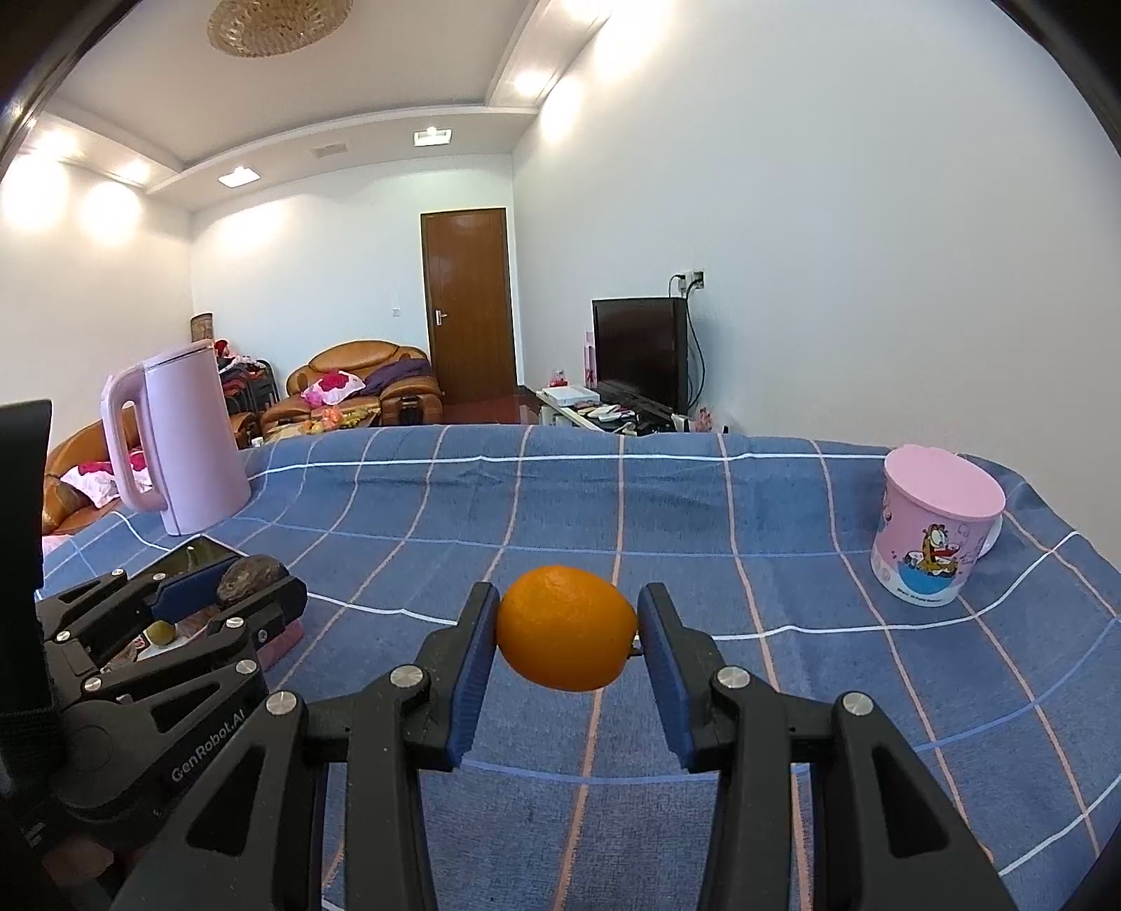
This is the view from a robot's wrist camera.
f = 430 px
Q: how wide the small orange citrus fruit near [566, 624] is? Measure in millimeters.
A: roughly 36 millimeters
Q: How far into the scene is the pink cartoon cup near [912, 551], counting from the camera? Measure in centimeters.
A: roughly 21.1 centimeters
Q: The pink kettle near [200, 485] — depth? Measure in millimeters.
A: roughly 366 millimeters
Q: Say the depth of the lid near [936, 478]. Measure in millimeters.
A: roughly 210 millimeters
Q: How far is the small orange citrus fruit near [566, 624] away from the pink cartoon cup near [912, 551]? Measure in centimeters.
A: roughly 25.1 centimeters
